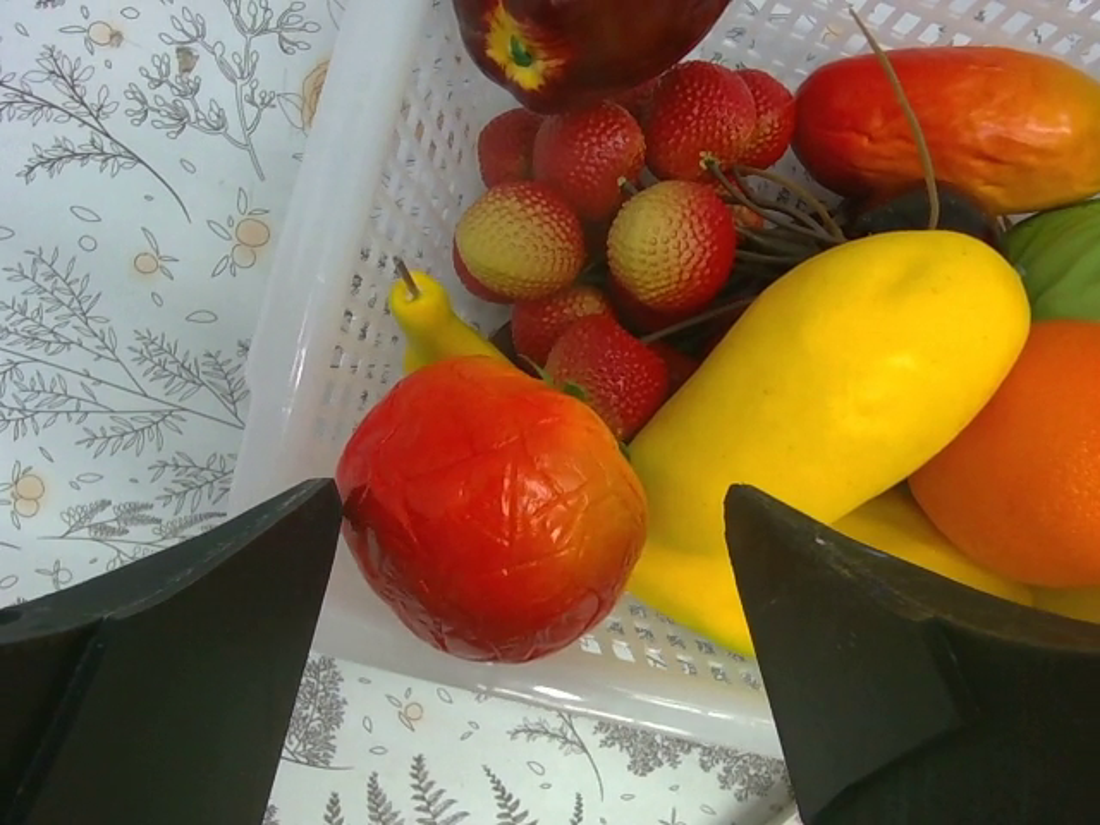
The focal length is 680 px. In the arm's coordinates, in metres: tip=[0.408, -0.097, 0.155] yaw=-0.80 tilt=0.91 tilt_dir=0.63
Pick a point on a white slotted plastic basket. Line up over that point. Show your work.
White slotted plastic basket: at (387, 181)
Spot straight below the gripper: (530, 500)
Error right in the picture: about -0.033 m
Error up in the picture: about 0.084 m
Picture right, in the arm's axes = (cos(yaw), sin(yaw)) = (cos(-0.80), sin(-0.80)) = (0.697, -0.717)
Picture up, in the arm's axes = (-sin(yaw), cos(yaw)) = (0.717, 0.697)
Move = error right * picture right + error up * picture up = -0.033 * (0.697, -0.717) + 0.084 * (0.717, 0.697) = (0.037, 0.082) m
New position = tip + move = (0.408, -0.097) + (0.037, 0.082) = (0.445, -0.015) m
Distance to move = sqrt(0.037^2 + 0.082^2) = 0.090 m
Lined up before moving (within 0.02 m)? 0.090 >= 0.02, so no
